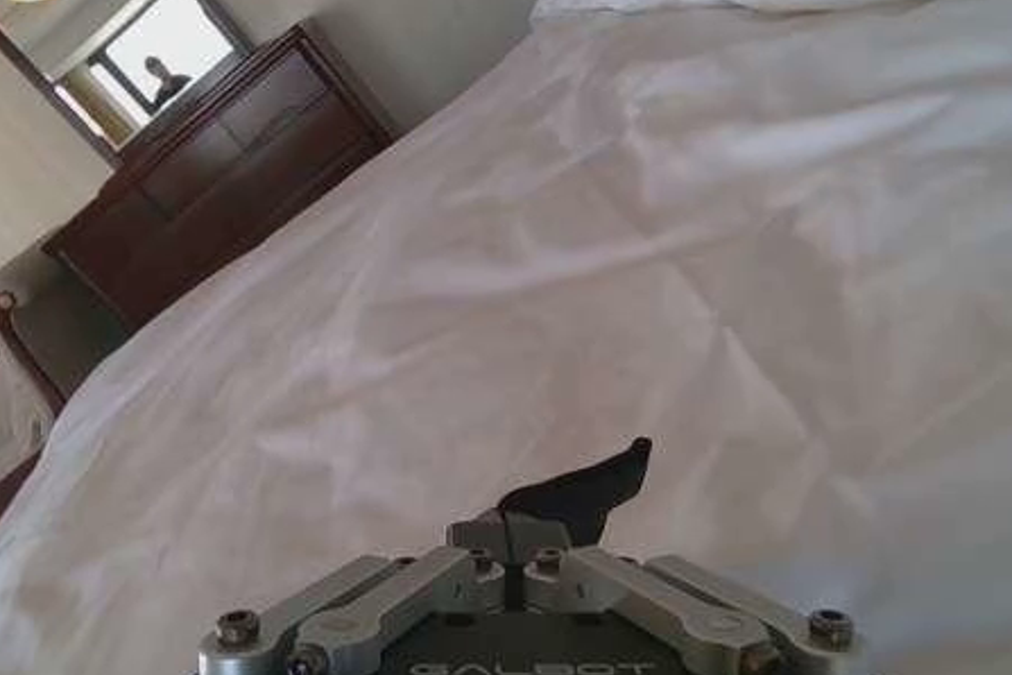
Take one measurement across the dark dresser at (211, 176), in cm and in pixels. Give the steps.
Actual span ≈ 115.4 cm
Edge pixels: (79, 275), (346, 76)
Span in pixels = sqrt((346 - 79)^2 + (275 - 76)^2) = 333 px
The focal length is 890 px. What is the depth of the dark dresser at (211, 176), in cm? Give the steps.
Depth = focal length * actual span / span in pixels = 890 * 115.4 / 333 = 308.4 cm
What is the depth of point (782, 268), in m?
0.43
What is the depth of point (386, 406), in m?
0.60
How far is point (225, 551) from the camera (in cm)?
58.8
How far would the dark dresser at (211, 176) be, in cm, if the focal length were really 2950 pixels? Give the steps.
Depth = focal length * actual span / span in pixels = 2950 * 115.4 / 333 = 1022.3 cm
